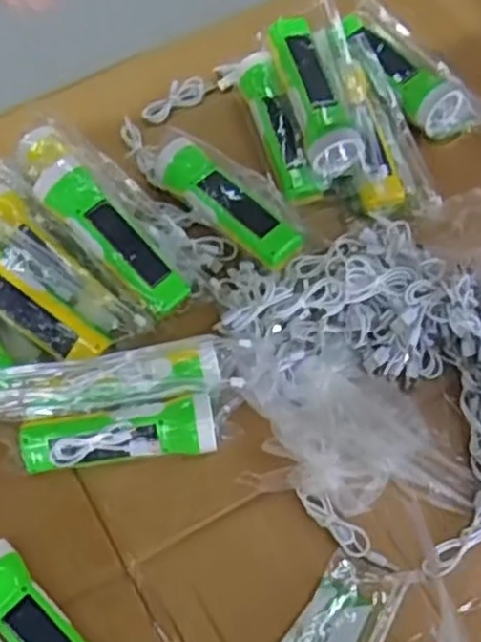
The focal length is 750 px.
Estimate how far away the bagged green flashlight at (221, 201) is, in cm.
74.5
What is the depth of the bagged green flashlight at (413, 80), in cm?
82.5
